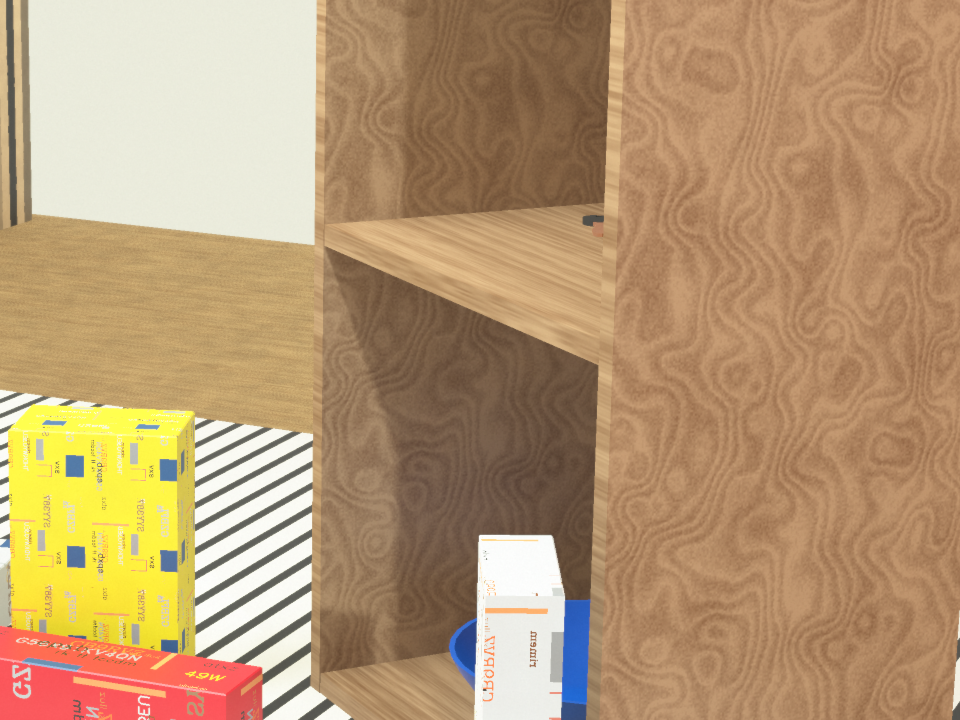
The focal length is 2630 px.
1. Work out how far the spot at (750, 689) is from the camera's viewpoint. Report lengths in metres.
1.30 m
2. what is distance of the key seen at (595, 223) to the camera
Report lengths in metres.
1.50 m
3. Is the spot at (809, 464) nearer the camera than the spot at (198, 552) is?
yep
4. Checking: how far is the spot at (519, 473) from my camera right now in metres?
1.59 m
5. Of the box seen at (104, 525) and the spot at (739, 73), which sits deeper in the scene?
the box seen at (104, 525)
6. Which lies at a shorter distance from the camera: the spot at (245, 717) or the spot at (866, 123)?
the spot at (866, 123)
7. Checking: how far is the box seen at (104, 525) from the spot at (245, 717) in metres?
0.15 m
